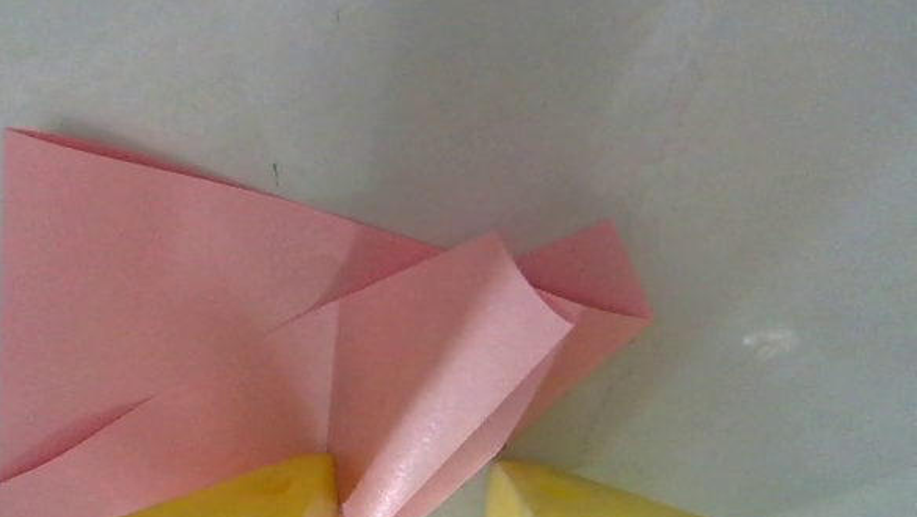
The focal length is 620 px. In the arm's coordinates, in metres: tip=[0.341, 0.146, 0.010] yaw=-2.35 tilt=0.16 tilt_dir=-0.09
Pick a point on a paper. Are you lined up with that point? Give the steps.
Paper: pixel (206, 330)
Spot straight below the gripper: (420, 484)
Gap right in the picture ≈ -0.030 m
Gap up in the picture ≈ 0.025 m
Picture right, in the arm's axes = (cos(yaw), sin(yaw)) = (cos(-2.35), sin(-2.35)) = (-0.703, -0.711)
Picture up, in the arm's axes = (-sin(yaw), cos(yaw)) = (0.711, -0.703)
Move = gap right × picture right + gap up × picture up = -0.030 × (-0.703, -0.711) + 0.025 × (0.711, -0.703) = (0.039, 0.004) m
Target = tip + move = (0.341, 0.146) + (0.039, 0.004) = (0.380, 0.150) m
Length of the move = √(0.039² + 0.004²) = 0.039 m
Lined up (within 0.02 m)? 0.039 ≥ 0.02, so no
